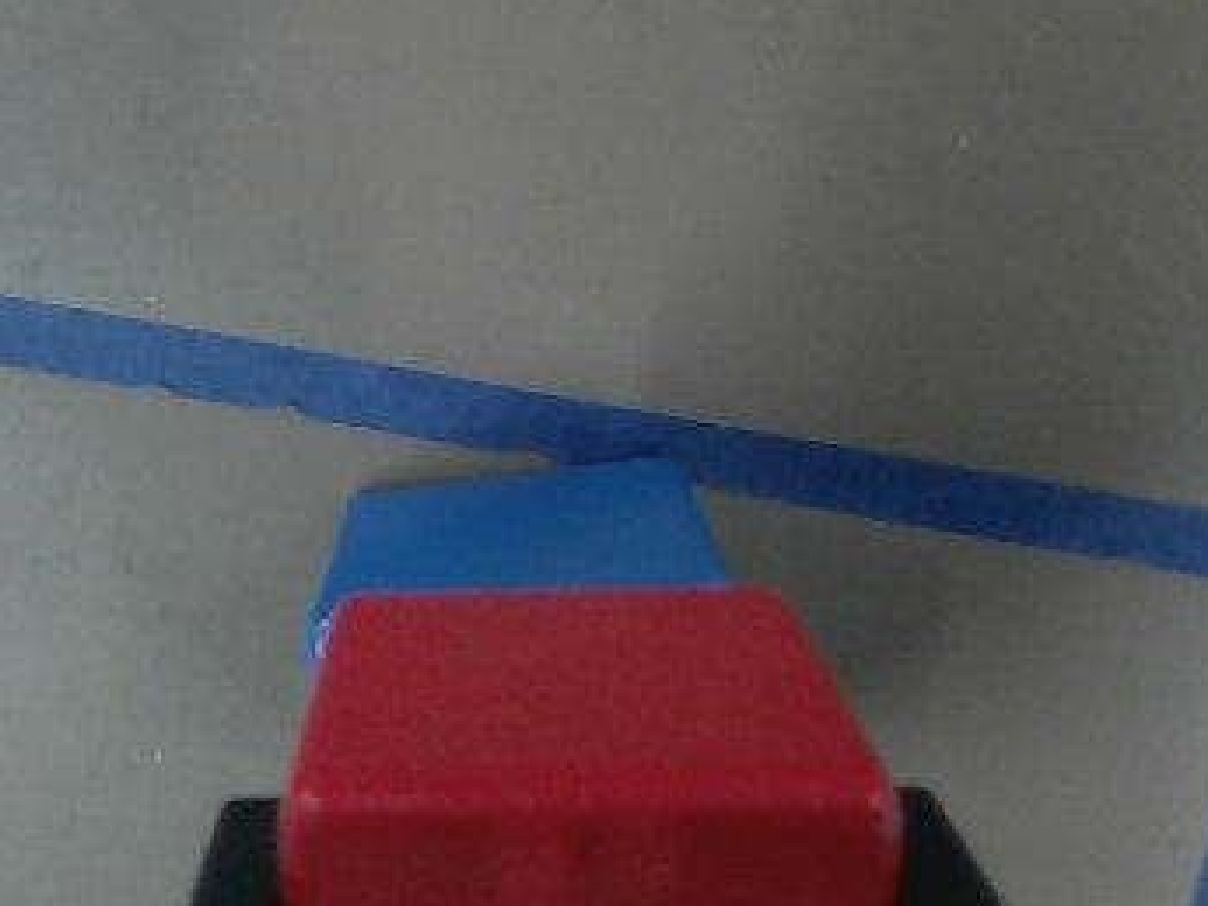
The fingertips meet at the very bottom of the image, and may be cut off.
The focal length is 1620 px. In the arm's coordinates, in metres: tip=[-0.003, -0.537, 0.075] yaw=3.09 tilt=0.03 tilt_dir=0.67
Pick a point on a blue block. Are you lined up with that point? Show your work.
Blue block: at (512, 536)
Going straight down, the gripper lands at: (575, 890)
Error right in the image ≈ -0.006 m
Error up in the image ≈ 0.022 m
Image right, in the arm's axes = (cos(yaw), sin(yaw)) = (cos(3.09), sin(3.09)) = (-0.999, 0.052)
Image up, in the arm's axes = (-sin(yaw), cos(yaw)) = (-0.052, -0.999)
Move = error right × image right + error up × image up = -0.006 × (-0.999, 0.052) + 0.022 × (-0.052, -0.999) = (0.005, -0.022) m
New position = tip + move = (-0.003, -0.537) + (0.005, -0.022) = (0.002, -0.559) m
Length of the move = √(0.005² + (-0.022)²) = 0.023 m
Lined up (within 0.02 m)? 0.023 ≥ 0.02, so no
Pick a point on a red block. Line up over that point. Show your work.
Red block: at (586, 858)
Going straight down, the gripper lands at: (575, 890)
Error right in the image ≈ -0.001 m
Error up in the image ≈ 0.020 m
Image right, in the arm's axes = (cos(yaw), sin(yaw)) = (cos(3.09), sin(3.09)) = (-0.999, 0.052)
Image up, in the arm's axes = (-sin(yaw), cos(yaw)) = (-0.052, -0.999)
Move = error right × image right + error up × image up = -0.001 × (-0.999, 0.052) + 0.020 × (-0.052, -0.999) = (0.000, -0.020) m
New position = tip + move = (-0.003, -0.537) + (0.000, -0.020) = (-0.003, -0.557) m
Length of the move = √(0.000² + (-0.020)²) = 0.02000 m
Lined up to begin with (within 0.02 m)? 0.02000 ≥ 0.02, so no
